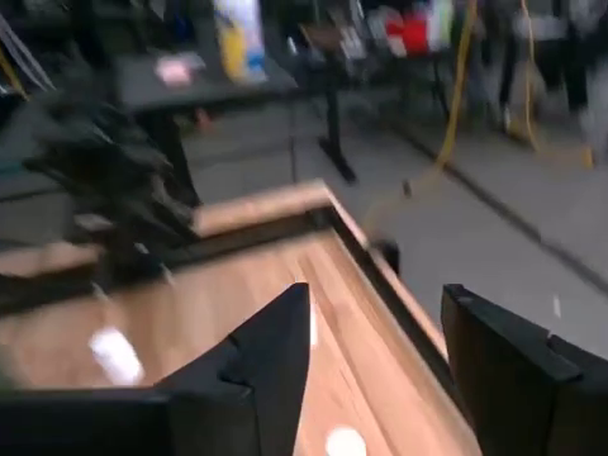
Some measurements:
### Work out how much farther the point at x=266, y=176 lies from the camera than the point at x=247, y=65 does. Report lengths in metres.
around 1.62 m

### Is the point at x=20, y=151 more distant from the camera than 0.67 m?
yep

### Which one is farther, camera-wise: the point at x=538, y=310 or the point at x=480, y=61?
the point at x=480, y=61

